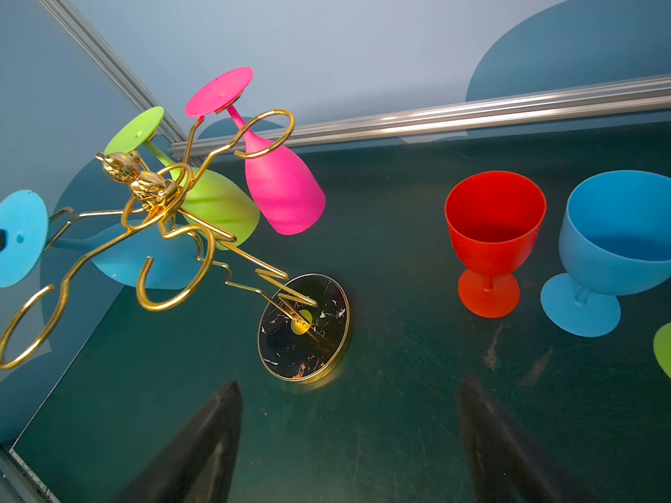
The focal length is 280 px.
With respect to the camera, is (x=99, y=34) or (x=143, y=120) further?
(x=99, y=34)

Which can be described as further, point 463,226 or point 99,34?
point 99,34

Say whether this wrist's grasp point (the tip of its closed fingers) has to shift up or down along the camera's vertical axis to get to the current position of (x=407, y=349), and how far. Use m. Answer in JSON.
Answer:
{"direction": "down", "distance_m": 0.079}

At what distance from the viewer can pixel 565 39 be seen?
372 millimetres

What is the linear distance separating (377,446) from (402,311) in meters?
0.158

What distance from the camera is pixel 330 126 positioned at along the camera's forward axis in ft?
1.943

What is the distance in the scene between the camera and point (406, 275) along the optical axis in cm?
44.3

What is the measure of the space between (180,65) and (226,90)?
501 mm

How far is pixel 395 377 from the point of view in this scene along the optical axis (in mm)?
378

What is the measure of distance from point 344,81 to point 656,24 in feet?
1.466

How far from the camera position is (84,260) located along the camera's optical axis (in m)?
0.212

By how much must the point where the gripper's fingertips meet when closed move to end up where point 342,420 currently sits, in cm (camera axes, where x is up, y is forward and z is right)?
(-15.7, 28.0, 0.8)

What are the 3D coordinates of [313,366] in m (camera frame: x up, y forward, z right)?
(-0.148, 0.409, -0.029)

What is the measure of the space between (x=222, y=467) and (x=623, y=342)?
16.10 inches

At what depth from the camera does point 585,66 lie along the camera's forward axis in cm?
39.0

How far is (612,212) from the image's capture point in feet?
0.834

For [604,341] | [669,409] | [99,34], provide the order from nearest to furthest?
[669,409], [604,341], [99,34]

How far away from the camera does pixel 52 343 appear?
67.2cm

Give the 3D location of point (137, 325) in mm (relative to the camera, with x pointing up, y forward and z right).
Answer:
(-144, 627, -417)

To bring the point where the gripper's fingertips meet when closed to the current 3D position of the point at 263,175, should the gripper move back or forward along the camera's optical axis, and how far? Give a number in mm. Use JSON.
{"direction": "forward", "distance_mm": 225}

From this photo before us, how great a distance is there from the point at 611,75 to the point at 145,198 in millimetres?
620

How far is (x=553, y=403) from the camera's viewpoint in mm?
304

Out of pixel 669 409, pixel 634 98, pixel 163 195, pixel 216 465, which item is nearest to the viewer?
pixel 216 465

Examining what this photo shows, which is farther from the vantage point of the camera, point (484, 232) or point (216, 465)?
point (484, 232)

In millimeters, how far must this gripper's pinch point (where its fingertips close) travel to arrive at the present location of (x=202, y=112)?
261

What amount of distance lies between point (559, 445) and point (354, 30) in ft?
1.912

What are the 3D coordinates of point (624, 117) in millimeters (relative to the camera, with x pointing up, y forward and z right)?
(199, 418, 458)
